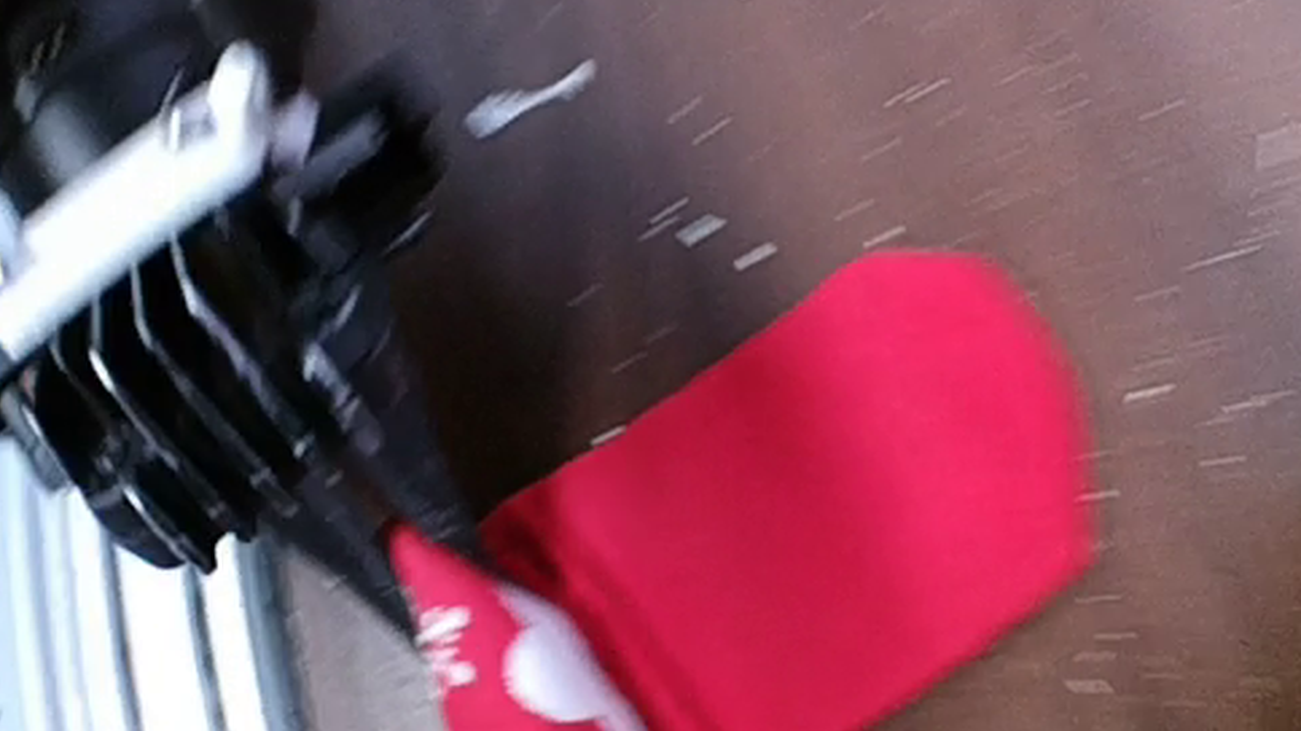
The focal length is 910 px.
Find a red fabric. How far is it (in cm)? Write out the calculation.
Position in the image: (815, 528)
Opposite edges: (656, 406), (874, 722)
Span in the image = sqrt((874 - 656)^2 + (722 - 406)^2) = 384 px
Physical span: about 8.9 cm
Depth = focal length * physical span / span in the image = 910 * 8.9 / 384 = 21.1 cm
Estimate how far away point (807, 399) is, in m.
0.21
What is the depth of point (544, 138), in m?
0.24
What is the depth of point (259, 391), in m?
0.15
